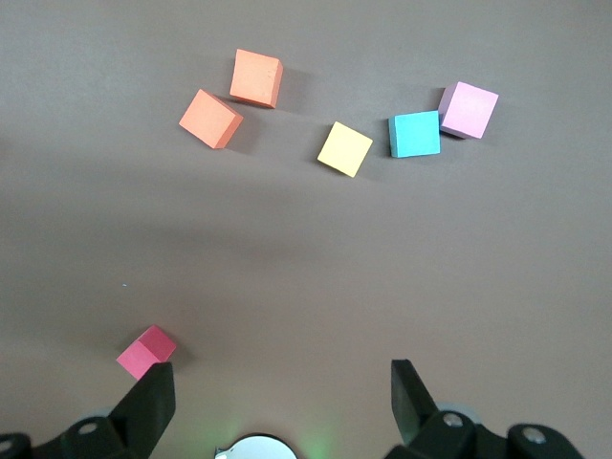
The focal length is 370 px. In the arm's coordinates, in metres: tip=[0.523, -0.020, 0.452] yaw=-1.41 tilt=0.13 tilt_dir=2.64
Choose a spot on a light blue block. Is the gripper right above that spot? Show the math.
Light blue block: pixel (413, 131)
Spot straight below the gripper: (320, 207)
Gap right in the picture ≈ 0.133 m
Gap up in the picture ≈ 0.116 m
Picture right, in the arm's axes = (cos(yaw), sin(yaw)) = (cos(-1.41), sin(-1.41)) = (0.160, -0.987)
Picture up, in the arm's axes = (-sin(yaw), cos(yaw)) = (0.987, 0.160)
Move = gap right · picture right + gap up · picture up = 0.133 · (0.160, -0.987) + 0.116 · (0.987, 0.160) = (0.136, -0.113) m
Target = tip + move = (0.523, -0.020) + (0.136, -0.113) = (0.659, -0.133) m
Distance to move = √(0.136² + (-0.113)²) = 0.177 m
Lined up (within 0.02 m)? 0.177 ≥ 0.02, so no
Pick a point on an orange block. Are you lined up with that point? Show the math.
Orange block: pixel (213, 121)
Spot straight below the gripper: (320, 207)
Gap right in the picture ≈ -0.152 m
Gap up in the picture ≈ 0.134 m
Picture right, in the arm's axes = (cos(yaw), sin(yaw)) = (cos(-1.41), sin(-1.41)) = (0.160, -0.987)
Picture up, in the arm's axes = (-sin(yaw), cos(yaw)) = (0.987, 0.160)
Move = gap right · picture right + gap up · picture up = -0.152 · (0.160, -0.987) + 0.134 · (0.987, 0.160) = (0.108, 0.171) m
Target = tip + move = (0.523, -0.020) + (0.108, 0.171) = (0.631, 0.151) m
Distance to move = √(0.108² + 0.171²) = 0.202 m
Lined up (within 0.02 m)? 0.202 ≥ 0.02, so no
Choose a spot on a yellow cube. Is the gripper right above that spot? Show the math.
Yellow cube: pixel (342, 153)
Spot straight below the gripper: (320, 207)
Gap right in the picture ≈ 0.034 m
Gap up in the picture ≈ 0.087 m
Picture right, in the arm's axes = (cos(yaw), sin(yaw)) = (cos(-1.41), sin(-1.41)) = (0.160, -0.987)
Picture up, in the arm's axes = (-sin(yaw), cos(yaw)) = (0.987, 0.160)
Move = gap right · picture right + gap up · picture up = 0.034 · (0.160, -0.987) + 0.087 · (0.987, 0.160) = (0.091, -0.020) m
Target = tip + move = (0.523, -0.020) + (0.091, -0.020) = (0.614, -0.040) m
Distance to move = √(0.091² + (-0.020)²) = 0.093 m
Lined up (within 0.02 m)? 0.093 ≥ 0.02, so no
